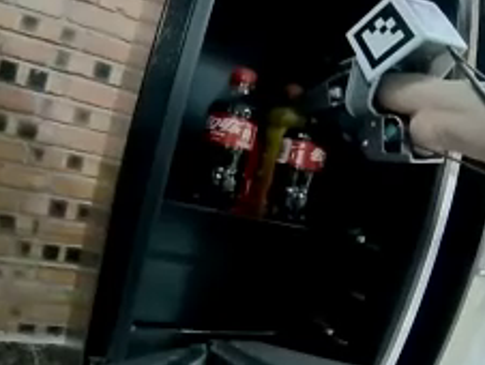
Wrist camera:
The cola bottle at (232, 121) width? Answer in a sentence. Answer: The real-world width of the cola bottle at (232, 121) is close to 5.7 centimetres.
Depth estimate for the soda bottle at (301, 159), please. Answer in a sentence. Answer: From where the picture was taken, the soda bottle at (301, 159) is about 39.3 centimetres away.
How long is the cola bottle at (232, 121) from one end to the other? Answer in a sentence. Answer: The true length of the cola bottle at (232, 121), not its pixel size, is 16.3 centimetres.
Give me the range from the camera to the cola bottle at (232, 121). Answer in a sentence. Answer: The distance between the lens and the cola bottle at (232, 121) is 34.6 centimetres.
